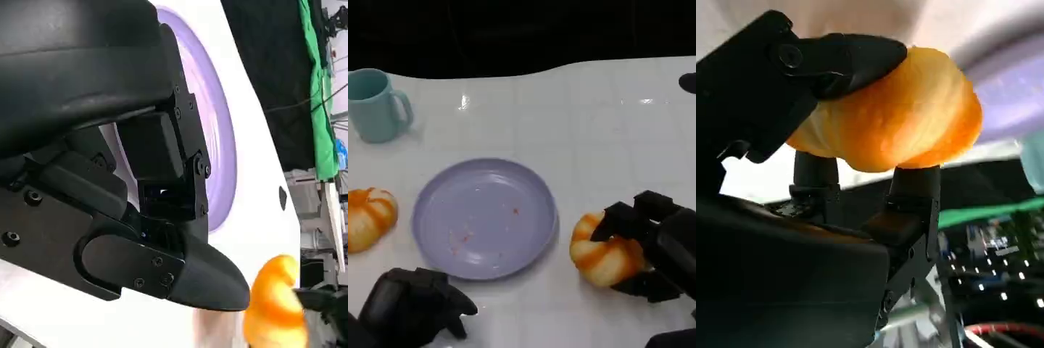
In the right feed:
Tell me if the spot at pixel 1013,154 is nearer to the camera than 20 inches.
[A] Yes
[B] No
B
am i right that the spot at pixel 997,45 is further from camera than the spot at pixel 1013,232
[A] No
[B] Yes
A
Depth-wise, the spot at pixel 1015,336 or the spot at pixel 1005,128: which comes first?
[A] the spot at pixel 1005,128
[B] the spot at pixel 1015,336
A
Distance of the spot at pixel 1013,232 relative to the spot at pixel 1038,36?
[A] 331.8 inches
[B] 88.3 inches
[C] 171.2 inches
C
